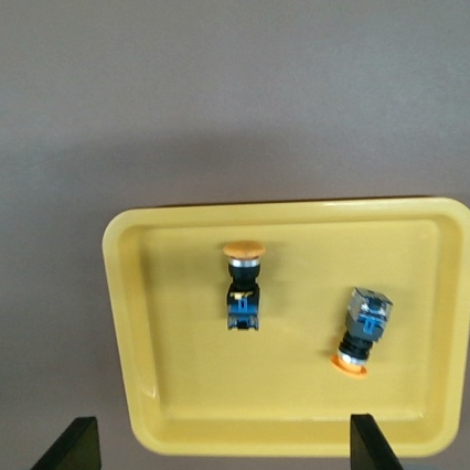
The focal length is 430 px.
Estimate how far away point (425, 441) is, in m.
0.436
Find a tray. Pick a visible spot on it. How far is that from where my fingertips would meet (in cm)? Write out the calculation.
Where the fingertips would meet: at (224, 421), depth ~ 16.4 cm
Tray: at (162, 408), depth ~ 47.2 cm
Forward = object depth - fingertip depth = 47.2 - 16.4 = 30.8 cm
Right of the fingertips ~ -8.9 cm
Down from the fingertips ~ 9.8 cm
Straight-line distance = sqrt(forward**2 + right**2 + down**2) = sqrt(30.8**2 + (-8.9)**2 + 9.8**2) = 33.5 cm
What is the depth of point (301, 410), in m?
0.461
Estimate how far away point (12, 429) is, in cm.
49.5
